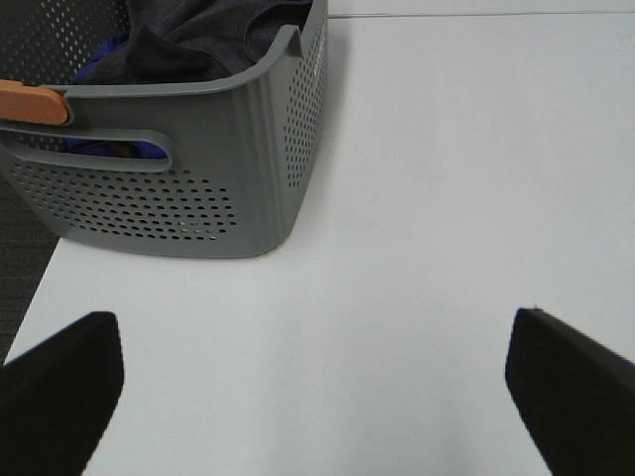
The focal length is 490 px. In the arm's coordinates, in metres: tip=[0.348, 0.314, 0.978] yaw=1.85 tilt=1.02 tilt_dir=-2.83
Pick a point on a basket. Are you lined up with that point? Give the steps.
Basket: at (199, 198)
Where the gripper would land if lowered straight down: below the picture
Offset right in the picture: about -0.091 m
Offset up in the picture: about 0.185 m
Picture right, in the arm's axes = (cos(yaw), sin(yaw)) = (cos(1.85), sin(1.85)) = (-0.276, 0.961)
Picture up, in the arm's axes = (-sin(yaw), cos(yaw)) = (-0.961, -0.276)
Move = offset right * picture right + offset up * picture up = -0.091 * (-0.276, 0.961) + 0.185 * (-0.961, -0.276) = (-0.153, -0.139) m
Target = tip + move = (0.348, 0.314) + (-0.153, -0.139) = (0.195, 0.175) m
Distance to move = sqrt((-0.153)^2 + (-0.139)^2) = 0.207 m
Lined up (within 0.02 m)? 0.207 >= 0.02, so no
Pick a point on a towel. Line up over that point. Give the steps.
Towel: at (213, 34)
Where the gripper would land if lowered straight down: below the picture
Offset right in the picture: about -0.108 m
Offset up in the picture: about 0.402 m
Picture right, in the arm's axes = (cos(yaw), sin(yaw)) = (cos(1.85), sin(1.85)) = (-0.276, 0.961)
Picture up, in the arm's axes = (-sin(yaw), cos(yaw)) = (-0.961, -0.276)
Move = offset right * picture right + offset up * picture up = -0.108 * (-0.276, 0.961) + 0.402 * (-0.961, -0.276) = (-0.357, -0.215) m
Target = tip + move = (0.348, 0.314) + (-0.357, -0.215) = (-0.009, 0.099) m
Distance to move = sqrt((-0.357)^2 + (-0.215)^2) = 0.417 m
Lined up before moving (within 0.02 m)? 0.417 >= 0.02, so no
